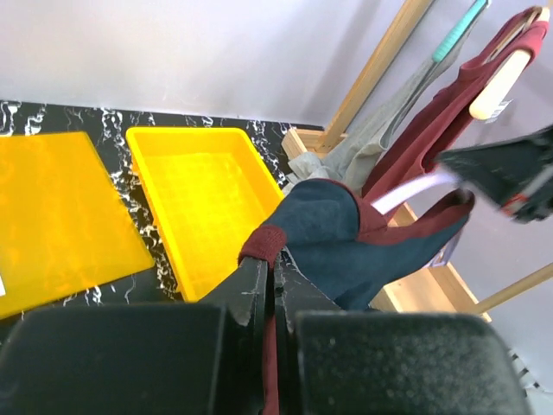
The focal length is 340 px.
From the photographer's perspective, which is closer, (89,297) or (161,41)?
(89,297)

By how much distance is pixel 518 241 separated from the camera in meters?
0.702

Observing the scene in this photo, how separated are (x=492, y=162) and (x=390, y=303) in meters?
0.369

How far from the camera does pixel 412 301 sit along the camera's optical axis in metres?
0.692

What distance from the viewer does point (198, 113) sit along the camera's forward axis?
2.663 ft

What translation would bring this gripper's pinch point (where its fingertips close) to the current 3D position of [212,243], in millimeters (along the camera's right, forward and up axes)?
(-112, 436, -37)

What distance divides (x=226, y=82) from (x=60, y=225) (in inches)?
18.48

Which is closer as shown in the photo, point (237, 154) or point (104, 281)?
point (104, 281)

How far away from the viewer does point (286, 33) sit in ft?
2.412

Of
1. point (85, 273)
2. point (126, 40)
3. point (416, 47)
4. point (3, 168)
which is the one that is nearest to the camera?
point (85, 273)

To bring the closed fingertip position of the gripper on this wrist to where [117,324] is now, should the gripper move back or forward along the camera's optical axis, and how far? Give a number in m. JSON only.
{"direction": "back", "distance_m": 0.116}

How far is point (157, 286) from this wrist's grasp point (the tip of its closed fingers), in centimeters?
40.3

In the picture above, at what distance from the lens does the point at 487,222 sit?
2.456 ft

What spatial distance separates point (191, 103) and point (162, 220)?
0.383 meters

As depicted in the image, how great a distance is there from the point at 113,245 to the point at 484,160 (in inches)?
19.53

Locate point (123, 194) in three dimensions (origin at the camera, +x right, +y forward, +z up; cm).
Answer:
(-26.5, 57.9, 2.9)

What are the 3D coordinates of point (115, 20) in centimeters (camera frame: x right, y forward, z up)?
(-28.1, 57.7, 32.9)

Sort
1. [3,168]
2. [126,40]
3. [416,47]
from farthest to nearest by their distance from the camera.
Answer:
[416,47]
[126,40]
[3,168]

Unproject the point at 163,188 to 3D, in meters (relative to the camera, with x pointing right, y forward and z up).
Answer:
(-0.209, 0.618, 0.040)

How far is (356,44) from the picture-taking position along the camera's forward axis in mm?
844

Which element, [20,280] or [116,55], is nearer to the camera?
[20,280]

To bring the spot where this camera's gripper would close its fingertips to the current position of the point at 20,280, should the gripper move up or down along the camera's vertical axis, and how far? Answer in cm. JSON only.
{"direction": "down", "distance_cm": 6.9}

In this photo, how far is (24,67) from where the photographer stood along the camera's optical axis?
57.7cm

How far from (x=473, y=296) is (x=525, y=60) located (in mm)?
485

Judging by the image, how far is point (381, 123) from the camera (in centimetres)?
69.6

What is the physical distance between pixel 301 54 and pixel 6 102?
23.85 inches

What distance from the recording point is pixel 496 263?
2.431 ft
